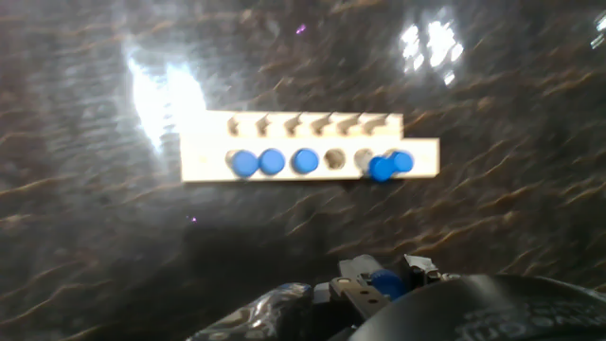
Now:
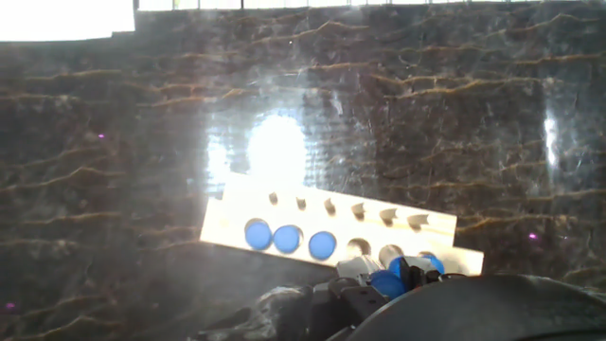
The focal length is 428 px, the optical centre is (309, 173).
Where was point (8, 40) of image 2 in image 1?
out of view
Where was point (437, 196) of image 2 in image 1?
[380, 101]
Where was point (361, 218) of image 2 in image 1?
[320, 133]
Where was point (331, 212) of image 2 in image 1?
[293, 132]
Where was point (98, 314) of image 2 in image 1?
[77, 279]
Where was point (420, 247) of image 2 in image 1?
[383, 146]
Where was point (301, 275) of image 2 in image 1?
[273, 197]
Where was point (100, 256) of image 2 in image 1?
[63, 222]
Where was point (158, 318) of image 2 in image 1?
[143, 268]
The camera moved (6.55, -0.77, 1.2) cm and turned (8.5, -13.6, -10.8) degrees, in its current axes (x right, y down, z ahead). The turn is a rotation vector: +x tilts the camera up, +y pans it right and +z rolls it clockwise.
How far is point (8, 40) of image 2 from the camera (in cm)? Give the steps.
Same point in image 1: out of view, so can't triangulate
Depth: about 44.2 cm
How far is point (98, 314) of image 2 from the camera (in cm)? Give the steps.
Same point in image 1: (77, 279)
Lens distortion: small
With the camera's turn undone = (77, 279) rotated by (-8.5, 13.6, 10.8) degrees = (169, 301)
Shift in x = 169 - 98 = 71 px
Pixels from centre = 169 - 309 = -140 px
Depth = (focal length * move right - pixels from centre * move ahead) / shift = (428 * 6.55 - (-140) * 1.2) / 71 = (2803.4 - (-168)) / 71 = 2971.4 / 71 = 41.9 cm
